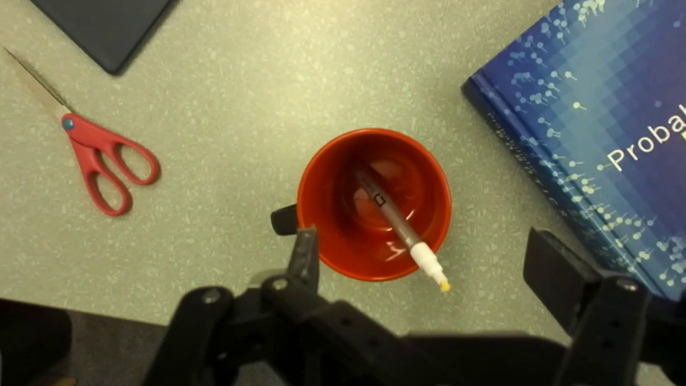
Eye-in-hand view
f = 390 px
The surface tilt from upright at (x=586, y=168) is 90 degrees.
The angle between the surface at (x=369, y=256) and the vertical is 4 degrees.
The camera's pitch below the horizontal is 77 degrees.
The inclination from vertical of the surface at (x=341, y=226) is 8 degrees.
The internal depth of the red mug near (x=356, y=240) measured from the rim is 82 mm.
